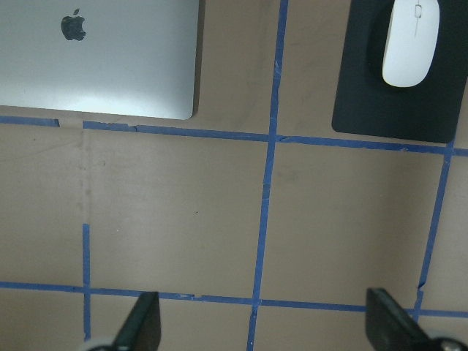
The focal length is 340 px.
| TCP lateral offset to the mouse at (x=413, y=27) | Right 198 millimetres |
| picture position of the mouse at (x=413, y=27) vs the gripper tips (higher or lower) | Higher |
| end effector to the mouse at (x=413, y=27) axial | 266 millimetres |
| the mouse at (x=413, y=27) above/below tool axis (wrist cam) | Up 205 millimetres |
